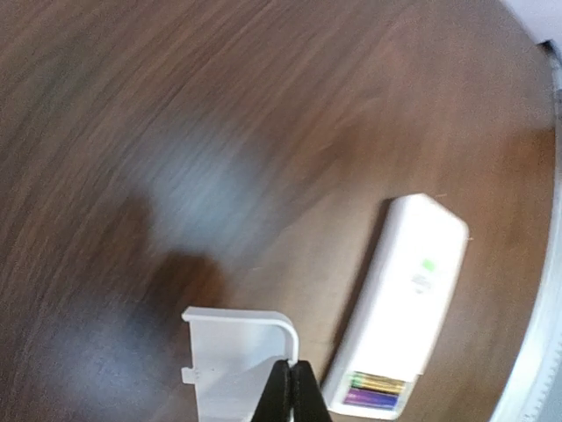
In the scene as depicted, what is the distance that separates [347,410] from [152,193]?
15.8cm

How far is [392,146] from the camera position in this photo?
7.26 inches

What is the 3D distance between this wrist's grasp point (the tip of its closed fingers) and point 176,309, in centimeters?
7.2

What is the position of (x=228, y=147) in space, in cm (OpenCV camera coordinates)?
(-3.2, -3.8, 15.1)

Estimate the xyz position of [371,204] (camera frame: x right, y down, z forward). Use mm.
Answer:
(50, -9, 175)

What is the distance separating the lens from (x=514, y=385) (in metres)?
0.217

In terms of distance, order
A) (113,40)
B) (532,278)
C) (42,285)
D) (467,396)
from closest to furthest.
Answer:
(42,285), (113,40), (467,396), (532,278)

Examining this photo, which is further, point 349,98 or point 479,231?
point 479,231

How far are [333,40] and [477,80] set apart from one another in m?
0.165

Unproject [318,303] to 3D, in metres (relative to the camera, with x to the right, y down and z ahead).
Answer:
(0.016, 0.046, 0.159)

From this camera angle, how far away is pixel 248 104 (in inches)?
6.18

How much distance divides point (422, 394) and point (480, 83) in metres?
0.286

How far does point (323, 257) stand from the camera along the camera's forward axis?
16.2 centimetres

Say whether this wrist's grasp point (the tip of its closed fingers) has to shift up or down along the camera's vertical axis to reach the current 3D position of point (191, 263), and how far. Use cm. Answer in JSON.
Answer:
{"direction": "up", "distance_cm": 3.1}

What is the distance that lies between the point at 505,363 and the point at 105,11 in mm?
436

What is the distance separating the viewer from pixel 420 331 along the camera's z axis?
0.519 feet

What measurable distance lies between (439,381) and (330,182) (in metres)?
0.171

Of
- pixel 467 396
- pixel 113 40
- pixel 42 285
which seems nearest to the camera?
pixel 42 285

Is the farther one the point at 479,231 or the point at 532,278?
the point at 532,278

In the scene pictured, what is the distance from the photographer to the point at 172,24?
0.147 metres

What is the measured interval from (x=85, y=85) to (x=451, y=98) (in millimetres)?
269

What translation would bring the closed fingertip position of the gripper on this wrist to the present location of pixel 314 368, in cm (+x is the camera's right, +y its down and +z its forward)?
(1.4, 3.2, 6.1)

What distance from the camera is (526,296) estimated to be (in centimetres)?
22.8

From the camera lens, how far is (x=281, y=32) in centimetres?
16.8

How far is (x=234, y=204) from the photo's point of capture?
150mm

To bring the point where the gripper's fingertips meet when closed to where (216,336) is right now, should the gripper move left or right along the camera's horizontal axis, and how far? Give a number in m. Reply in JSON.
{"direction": "left", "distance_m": 0.024}

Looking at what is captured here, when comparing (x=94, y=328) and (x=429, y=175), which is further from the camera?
(x=429, y=175)
